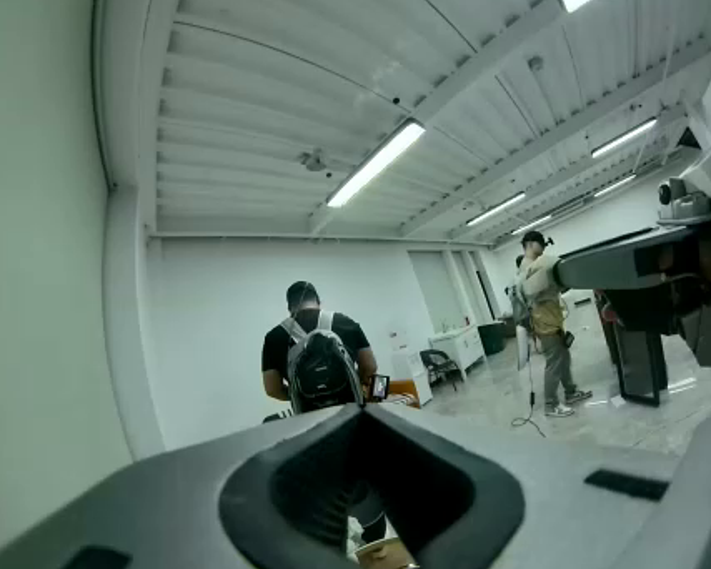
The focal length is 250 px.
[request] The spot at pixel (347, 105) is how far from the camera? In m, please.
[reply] 1.76
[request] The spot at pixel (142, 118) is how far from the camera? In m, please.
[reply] 1.04
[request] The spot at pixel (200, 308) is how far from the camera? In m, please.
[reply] 2.48
